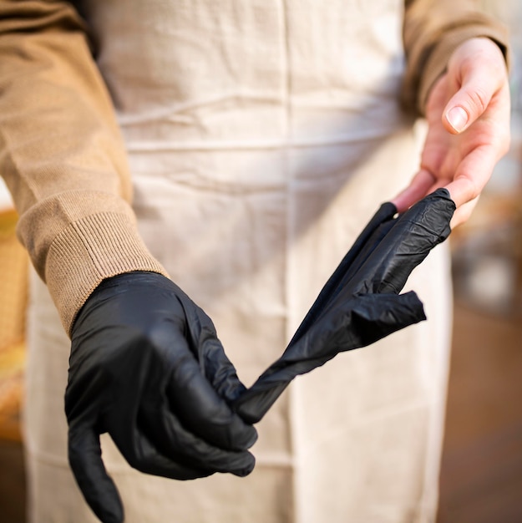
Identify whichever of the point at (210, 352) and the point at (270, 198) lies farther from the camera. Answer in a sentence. The point at (270, 198) is farther.
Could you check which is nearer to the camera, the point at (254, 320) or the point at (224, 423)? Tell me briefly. Going with the point at (224, 423).
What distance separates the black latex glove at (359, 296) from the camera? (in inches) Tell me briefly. Estimated at 21.9 inches.
